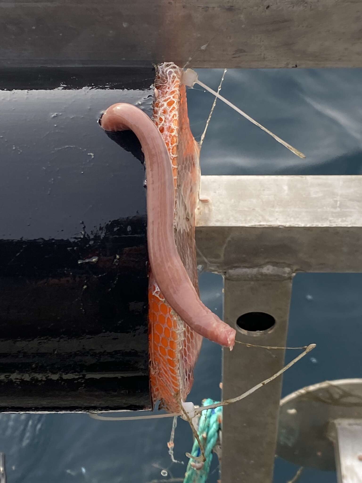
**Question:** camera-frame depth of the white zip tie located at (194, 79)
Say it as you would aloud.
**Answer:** Forty-three centimetres.

